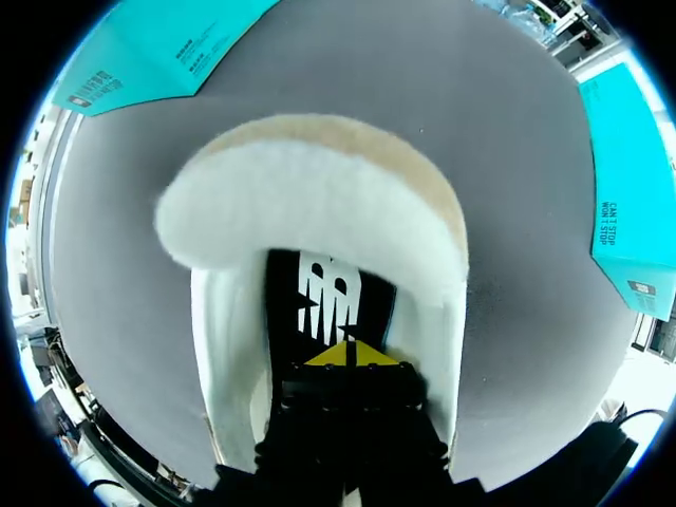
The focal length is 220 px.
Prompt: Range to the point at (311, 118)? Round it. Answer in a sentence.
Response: The point at (311, 118) has a depth from the camera of 12 centimetres.

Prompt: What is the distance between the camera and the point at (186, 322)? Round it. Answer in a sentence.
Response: Along the camera's viewing axis, the point at (186, 322) is 14 centimetres out.

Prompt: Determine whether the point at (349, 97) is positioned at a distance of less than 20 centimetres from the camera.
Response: yes

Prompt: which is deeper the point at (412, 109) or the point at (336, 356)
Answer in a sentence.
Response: Of the pair the point at (412, 109) and the point at (336, 356), the one farther out is the point at (412, 109).

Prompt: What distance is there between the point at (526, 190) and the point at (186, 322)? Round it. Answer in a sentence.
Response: The point at (186, 322) lies at a distance from the point at (526, 190) of about 29 centimetres.

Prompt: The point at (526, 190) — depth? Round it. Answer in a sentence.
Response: The z-distance from the camera to the point at (526, 190) is 13 centimetres.

